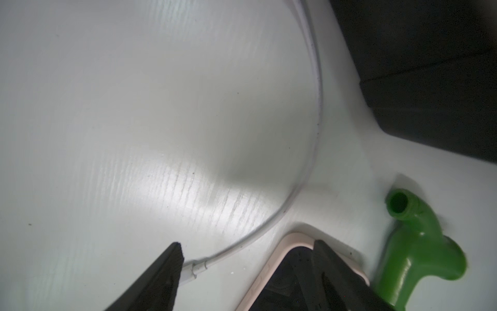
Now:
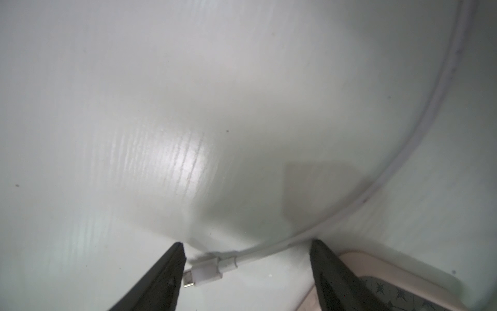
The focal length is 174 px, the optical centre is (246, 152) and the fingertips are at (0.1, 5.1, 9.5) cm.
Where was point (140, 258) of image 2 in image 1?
[132, 272]
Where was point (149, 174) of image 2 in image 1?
[139, 206]
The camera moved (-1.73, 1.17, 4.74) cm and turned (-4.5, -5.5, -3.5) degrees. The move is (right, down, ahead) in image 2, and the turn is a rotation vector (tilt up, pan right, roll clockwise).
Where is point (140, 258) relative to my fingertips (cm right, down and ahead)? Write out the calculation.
Match in image 1: (132, 272)
Lens distortion: small, but non-square pixels can throw off triangulation
Estimated depth ≈ 11.0 cm
Right of the camera ≈ -6.7 cm
Down from the camera ≈ 6.2 cm
From the fingertips = (right, down, depth) - fingertips = (-6.7, 6.2, 11.0) - (0.1, 5.1, 9.5) = (-6.8, 1.1, 1.5) cm
Is that point where the fingertips would close? no
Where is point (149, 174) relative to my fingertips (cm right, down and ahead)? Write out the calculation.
Match in image 1: (139, 206)
Lens distortion: small
Corrected for the turn = (139, 206) rotated by (4.5, 5.5, 3.5) degrees = (160, 183)
Shift in x = 160 - 149 = 11 px
Pixels from centre = 160 - 246 = -86 px
Depth = (focal length · move right - pixels from centre · move ahead) / shift = (174 · (-1.73) - (-86) · 4.74) / 11 = (-301.02 - (-407.64)) / 11 = 106.62 / 11 = 9.7 cm
Right of the camera = (x - centre x) · depth / focal length = (149 - 246) · 9.7 / 174 = -5.4 cm
Down from the camera = (y - centre y) · depth / focal length = (174 - 152) · 9.7 / 174 = 1.2 cm
From the fingertips = (right, down, depth) - fingertips = (-5.4, 1.2, 9.7) - (0.1, 5.1, 9.5) = (-5.5, -3.9, 0.2) cm
Is that point where the fingertips would close? no
